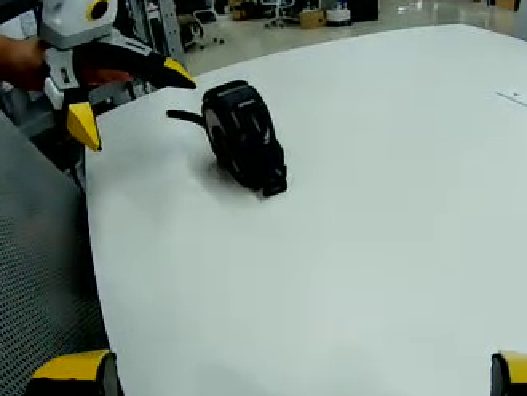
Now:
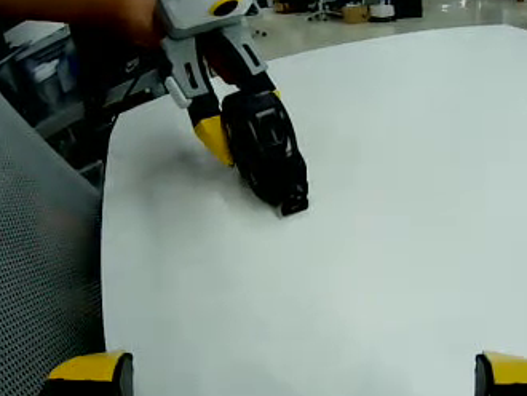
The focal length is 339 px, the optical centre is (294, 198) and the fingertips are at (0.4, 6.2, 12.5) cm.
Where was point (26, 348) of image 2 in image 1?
[19, 340]
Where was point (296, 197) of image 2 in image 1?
[276, 180]
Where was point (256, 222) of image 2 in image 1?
[237, 208]
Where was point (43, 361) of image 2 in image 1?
[37, 353]
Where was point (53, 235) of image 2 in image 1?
[40, 232]
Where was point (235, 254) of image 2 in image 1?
[221, 236]
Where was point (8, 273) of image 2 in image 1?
[0, 269]
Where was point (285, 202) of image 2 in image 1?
[265, 187]
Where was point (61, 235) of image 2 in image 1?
[48, 232]
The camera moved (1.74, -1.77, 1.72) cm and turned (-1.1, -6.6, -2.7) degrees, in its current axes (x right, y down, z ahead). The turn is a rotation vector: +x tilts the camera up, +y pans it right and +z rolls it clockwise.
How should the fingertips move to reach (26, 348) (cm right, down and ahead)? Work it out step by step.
In image 1: (19, 340)
Lens distortion: too large to triangulate
Estimated depth ≈ 15.4 cm
Right of the camera ≈ -17.7 cm
Down from the camera ≈ 9.9 cm
Offset = (right, down, depth) - fingertips = (-17.7, 9.9, 15.4) - (0.4, 6.2, 12.5) = (-18.1, 3.7, 2.9) cm
Between the fingers? no
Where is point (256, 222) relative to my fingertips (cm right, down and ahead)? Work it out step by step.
In image 1: (237, 208)
Lens distortion: small
With the camera's turn undone = (237, 208) rotated by (1.1, 6.6, 2.7) degrees = (276, 200)
Disparity in y = 200 - 222 = -22 px
Pixels from centre = 200 - 198 = 2 px
Depth = (focal length · move down - pixels from centre · move ahead) / disparity = (339 · (-1.77) - 2 · 1.72) / (-22) = (-600.03 - 3.44) / (-22) = -603.47 / (-22) = 27.4 cm
Right of the camera = (x - centre x) · depth / focal length = (256 - 294) · 27.4 / 339 = -3.1 cm
Down from the camera = (y - centre y) · depth / focal length = (222 - 198) · 27.4 / 339 = 1.9 cm
Offset = (right, down, depth) - fingertips = (-3.1, 1.9, 27.4) - (0.4, 6.2, 12.5) = (-3.5, -4.3, 14.9) cm
Between the fingers? no
